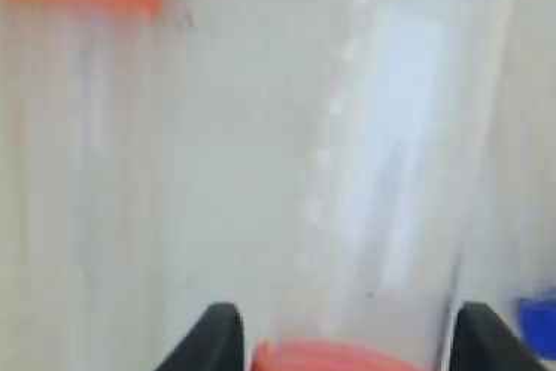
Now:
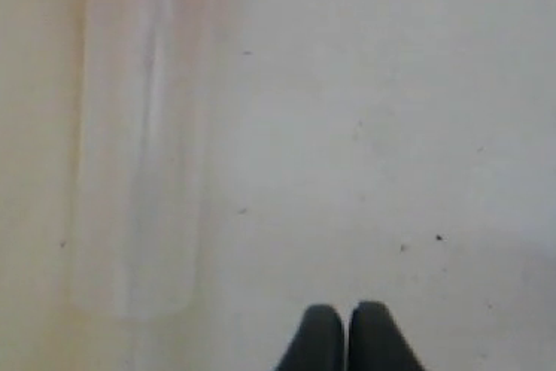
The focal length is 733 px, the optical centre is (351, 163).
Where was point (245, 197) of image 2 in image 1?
[183, 262]
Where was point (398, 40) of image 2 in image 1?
[319, 111]
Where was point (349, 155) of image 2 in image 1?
[279, 218]
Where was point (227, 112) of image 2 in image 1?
[162, 183]
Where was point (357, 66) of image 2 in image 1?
[282, 136]
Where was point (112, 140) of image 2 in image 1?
[53, 216]
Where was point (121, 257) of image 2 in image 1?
[67, 325]
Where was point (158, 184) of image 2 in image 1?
[100, 254]
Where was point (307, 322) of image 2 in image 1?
on the gripper
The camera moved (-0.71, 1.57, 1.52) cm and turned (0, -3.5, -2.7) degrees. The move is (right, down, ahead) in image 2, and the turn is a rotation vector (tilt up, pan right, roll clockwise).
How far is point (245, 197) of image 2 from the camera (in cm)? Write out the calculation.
Match in image 1: (183, 262)
Lens distortion: small
Without the rotation = (183, 262) rotated by (0, 3.5, 2.7) degrees = (225, 254)
Disparity in y = 254 - 197 = 57 px
Pixels from centre = 254 - 163 = 91 px
Depth = (focal length × move down - pixels from centre × move ahead) / disparity = (733 × 1.57 - 91 × 1.52) / 57 = (1150.81 - 138.32) / 57 = 1012.49 / 57 = 17.8 cm
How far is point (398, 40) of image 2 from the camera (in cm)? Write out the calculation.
Match in image 1: (319, 111)
Lens distortion: small
Without the rotation = (319, 111) rotated by (0, 3.5, 2.7) degrees = (366, 111)
Disparity in y = 111 - 40 = 71 px
Pixels from centre = 111 - 163 = -52 px
Depth = (focal length × move down - pixels from centre × move ahead) / disparity = (733 × 1.57 - (-52) × 1.52) / 71 = (1150.81 - (-79.04)) / 71 = 1229.85 / 71 = 17.3 cm
